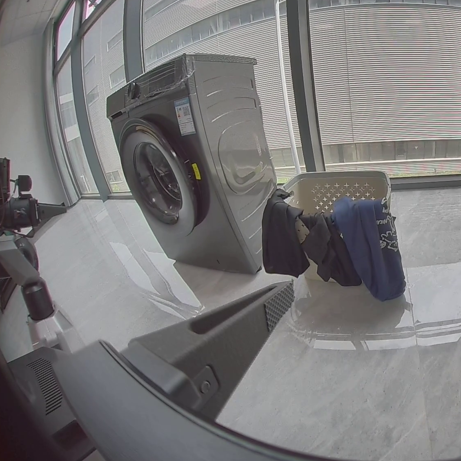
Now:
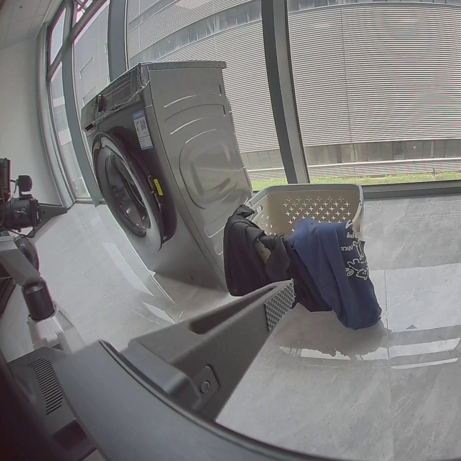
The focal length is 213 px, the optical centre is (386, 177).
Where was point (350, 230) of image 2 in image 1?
[385, 206]
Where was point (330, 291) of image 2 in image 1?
[364, 263]
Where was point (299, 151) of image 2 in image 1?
[317, 147]
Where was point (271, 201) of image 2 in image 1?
[301, 187]
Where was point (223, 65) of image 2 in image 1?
[254, 61]
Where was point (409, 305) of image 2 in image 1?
[428, 280]
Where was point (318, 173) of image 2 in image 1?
[334, 167]
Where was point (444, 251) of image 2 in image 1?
[455, 235]
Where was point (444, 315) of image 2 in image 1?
[460, 288]
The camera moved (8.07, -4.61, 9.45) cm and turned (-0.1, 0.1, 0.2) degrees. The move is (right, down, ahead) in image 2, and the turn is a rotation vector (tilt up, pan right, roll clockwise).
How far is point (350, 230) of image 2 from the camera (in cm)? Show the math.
Same point in image 1: (385, 206)
Lens distortion: small
Corrected for the turn = (385, 206) rotated by (0.1, -0.1, -0.2) degrees = (385, 206)
Parallax in x = 385 − 350 = 35 px
Pixels from centre = 385 − 386 = -1 px
Depth = (focal length × move right − pixels from centre × move ahead) ÷ parallax = (213 × 8.07 − (-1) × 9.45) ÷ 35 = (1718.91 − (-9.45)) ÷ 35 = 1728.36 ÷ 35 = 49.4 cm
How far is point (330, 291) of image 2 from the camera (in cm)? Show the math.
Same point in image 1: (364, 263)
Lens distortion: too large to triangulate
Estimated depth ≈ 50.5 cm
